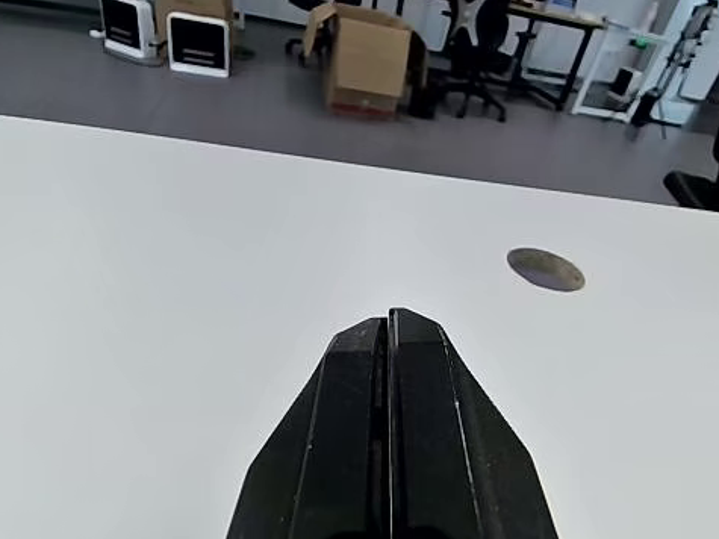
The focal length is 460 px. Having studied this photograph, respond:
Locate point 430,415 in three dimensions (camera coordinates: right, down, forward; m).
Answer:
(0.010, 0.021, 0.063)

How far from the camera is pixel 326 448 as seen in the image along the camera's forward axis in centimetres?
6.0

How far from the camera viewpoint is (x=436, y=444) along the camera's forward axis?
0.060 metres

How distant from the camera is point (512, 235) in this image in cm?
39.9

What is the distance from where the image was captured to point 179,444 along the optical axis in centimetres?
18.1

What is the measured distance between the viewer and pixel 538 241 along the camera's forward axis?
0.397 meters

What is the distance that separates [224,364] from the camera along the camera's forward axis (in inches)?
8.65

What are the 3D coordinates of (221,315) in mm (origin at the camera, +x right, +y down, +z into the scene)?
(-75, 25, 248)

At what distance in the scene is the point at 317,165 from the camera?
42.5 centimetres

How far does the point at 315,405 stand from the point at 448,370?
0.022 meters

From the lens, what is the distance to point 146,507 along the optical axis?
0.522ft

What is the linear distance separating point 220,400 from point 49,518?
7.3 centimetres

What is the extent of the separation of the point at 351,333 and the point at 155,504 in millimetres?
128

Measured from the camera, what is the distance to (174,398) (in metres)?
0.198

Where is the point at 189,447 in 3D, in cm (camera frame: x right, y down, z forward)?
(-6.9, 7.2, 18.1)

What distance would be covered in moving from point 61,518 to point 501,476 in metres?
0.164
